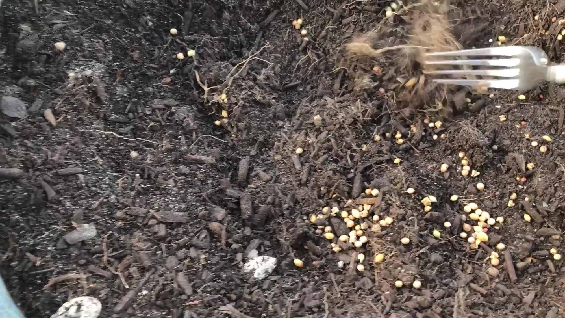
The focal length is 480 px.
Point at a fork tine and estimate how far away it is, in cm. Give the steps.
Pixel: (480, 52)
Edge pixels: (425, 54), (522, 50)
Size in the image = sqrt((522 - 425)^2 + (54 - 50)^2) = 97 px
True size ≈ 5.0 cm
Depth = focal length * true size / size in the image = 480 * 5.0 / 97 = 24.7 cm
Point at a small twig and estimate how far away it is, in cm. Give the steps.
Pixel: (117, 135)
Edge pixels: (76, 128), (158, 143)
Size in the image = sqrt((158 - 76)^2 + (143 - 128)^2) = 83 px
True size ≈ 4.2 cm
Depth = focal length * true size / size in the image = 480 * 4.2 / 83 = 24.3 cm
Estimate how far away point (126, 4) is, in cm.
26.5
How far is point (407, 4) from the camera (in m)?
0.288
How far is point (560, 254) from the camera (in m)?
0.243
